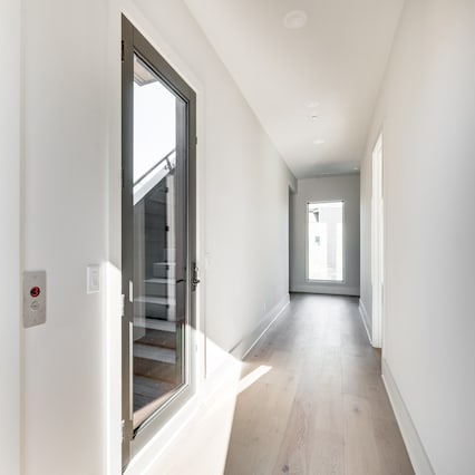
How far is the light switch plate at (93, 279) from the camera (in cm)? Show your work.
Opposite edges: (92, 264), (92, 293)
True size ≈ 12.8 cm
Size in the image = 293 - 264 = 29 px
Focal length ≈ 300 px
Distance from the camera = focal length * true size / size in the image = 300 * 12.8 / 29 = 132.4 cm
